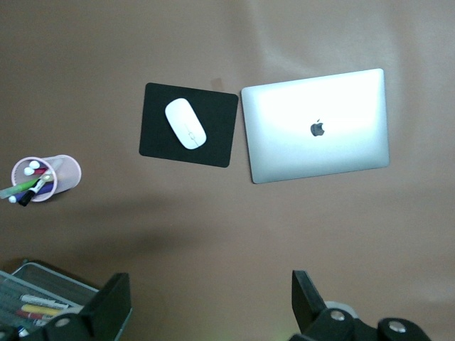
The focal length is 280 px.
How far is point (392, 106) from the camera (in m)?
0.59
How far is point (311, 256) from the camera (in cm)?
64.4
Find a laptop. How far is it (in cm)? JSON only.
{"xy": [321, 126], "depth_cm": 59.4}
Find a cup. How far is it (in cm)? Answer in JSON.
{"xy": [67, 173], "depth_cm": 59.2}
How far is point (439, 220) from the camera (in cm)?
62.1
